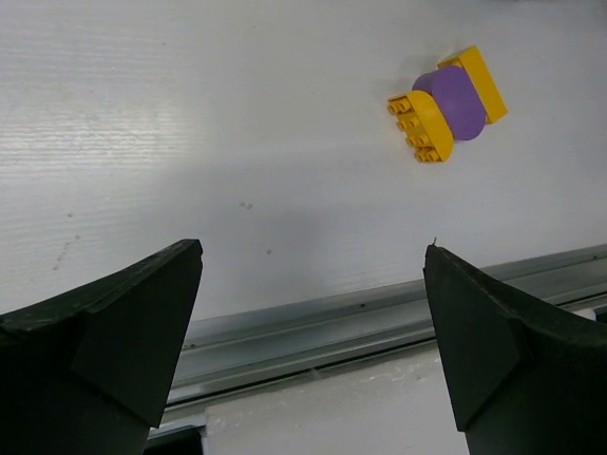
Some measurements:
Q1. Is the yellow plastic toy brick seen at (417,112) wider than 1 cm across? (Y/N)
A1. Y

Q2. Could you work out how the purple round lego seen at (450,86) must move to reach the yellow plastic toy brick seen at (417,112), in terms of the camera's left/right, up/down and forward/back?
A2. 2.7 cm to the left, 2.2 cm down, 0.6 cm back

